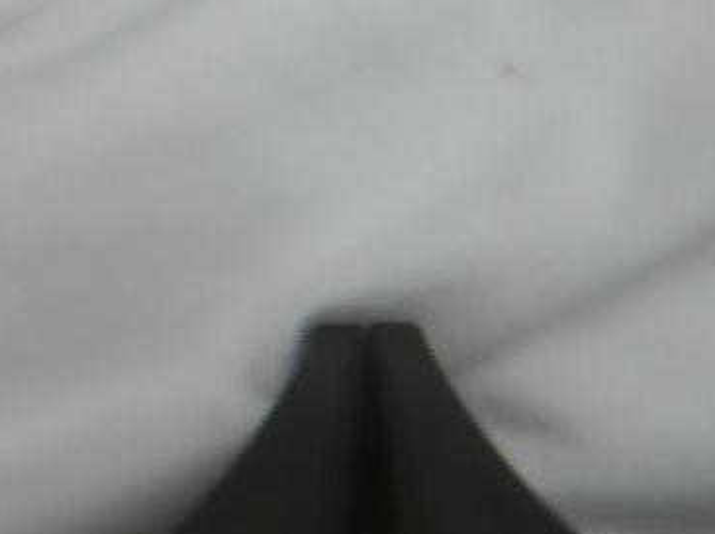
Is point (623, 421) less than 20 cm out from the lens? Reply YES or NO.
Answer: YES
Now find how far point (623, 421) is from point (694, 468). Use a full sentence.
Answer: Between point (694, 468) and point (623, 421), the distance is 1.2 cm.
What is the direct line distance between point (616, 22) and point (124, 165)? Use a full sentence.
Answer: The straight-line distance between point (616, 22) and point (124, 165) is 6.8 cm.
